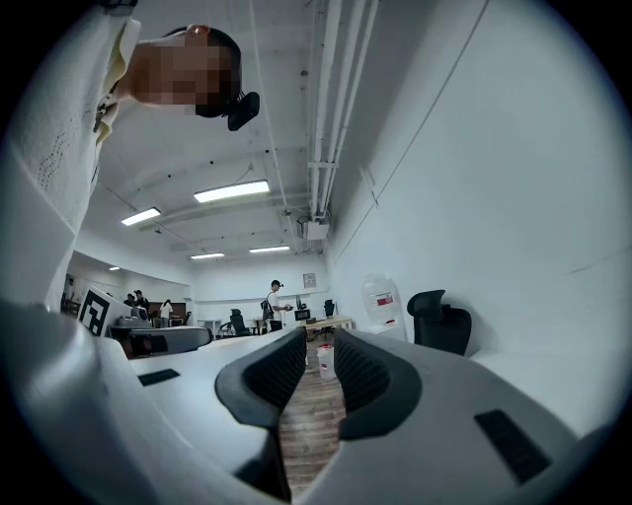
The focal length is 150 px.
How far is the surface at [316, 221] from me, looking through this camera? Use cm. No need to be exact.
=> About 365 centimeters.
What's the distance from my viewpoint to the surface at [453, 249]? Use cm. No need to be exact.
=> About 74 centimeters.
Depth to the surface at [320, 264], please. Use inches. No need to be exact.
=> About 251 inches.
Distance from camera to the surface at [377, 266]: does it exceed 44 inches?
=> Yep.
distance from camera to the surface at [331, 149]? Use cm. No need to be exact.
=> About 162 centimeters.
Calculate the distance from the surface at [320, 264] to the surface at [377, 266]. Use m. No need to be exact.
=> About 4.59 meters.
